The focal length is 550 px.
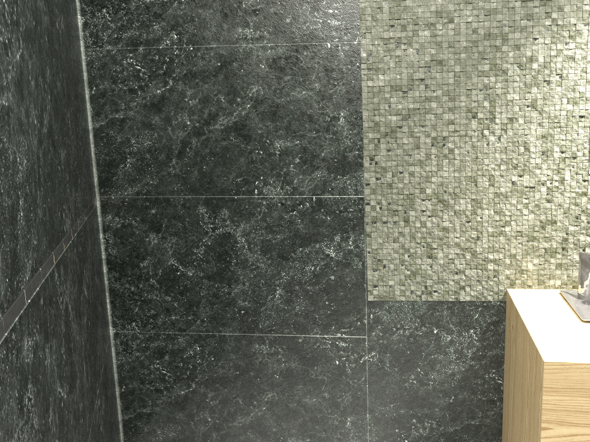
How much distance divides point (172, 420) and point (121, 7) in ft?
5.33

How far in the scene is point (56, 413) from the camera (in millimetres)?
1158

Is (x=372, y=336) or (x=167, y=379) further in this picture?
(x=167, y=379)

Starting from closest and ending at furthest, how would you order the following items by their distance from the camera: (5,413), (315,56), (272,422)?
(5,413) < (315,56) < (272,422)

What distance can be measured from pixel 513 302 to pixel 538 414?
482mm

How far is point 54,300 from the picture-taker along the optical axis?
124 cm

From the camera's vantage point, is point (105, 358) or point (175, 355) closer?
point (105, 358)

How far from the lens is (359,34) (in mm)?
1934

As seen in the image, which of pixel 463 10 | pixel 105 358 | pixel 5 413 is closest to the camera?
pixel 5 413

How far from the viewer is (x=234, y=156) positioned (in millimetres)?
2114

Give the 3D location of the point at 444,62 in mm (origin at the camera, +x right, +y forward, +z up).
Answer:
(522, 1879, 553)

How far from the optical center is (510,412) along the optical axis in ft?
6.17

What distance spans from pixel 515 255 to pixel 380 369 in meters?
0.69

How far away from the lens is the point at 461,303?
2.02 meters

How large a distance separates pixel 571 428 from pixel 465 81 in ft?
3.81

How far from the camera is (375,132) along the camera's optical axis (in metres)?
1.98

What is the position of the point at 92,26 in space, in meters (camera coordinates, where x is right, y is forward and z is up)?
(-0.73, 2.15, 0.71)

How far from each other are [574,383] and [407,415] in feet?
3.00

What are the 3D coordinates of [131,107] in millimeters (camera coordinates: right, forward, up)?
(-603, 2169, 424)

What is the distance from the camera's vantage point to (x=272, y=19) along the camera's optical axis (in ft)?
6.54

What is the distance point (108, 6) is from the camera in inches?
83.5

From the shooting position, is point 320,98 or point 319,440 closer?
point 320,98

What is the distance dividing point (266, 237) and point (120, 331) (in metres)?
0.74
